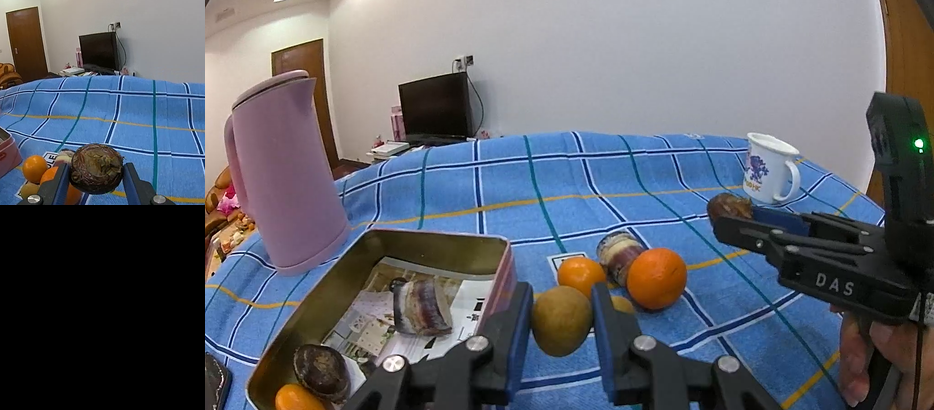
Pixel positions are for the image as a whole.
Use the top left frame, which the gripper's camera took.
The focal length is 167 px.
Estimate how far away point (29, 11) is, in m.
3.391
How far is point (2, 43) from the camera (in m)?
3.366
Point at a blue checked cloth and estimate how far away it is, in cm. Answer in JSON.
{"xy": [173, 128], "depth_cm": 28.4}
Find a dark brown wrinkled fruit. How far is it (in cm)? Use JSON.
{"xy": [96, 168], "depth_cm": 10.8}
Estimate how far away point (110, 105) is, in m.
0.355
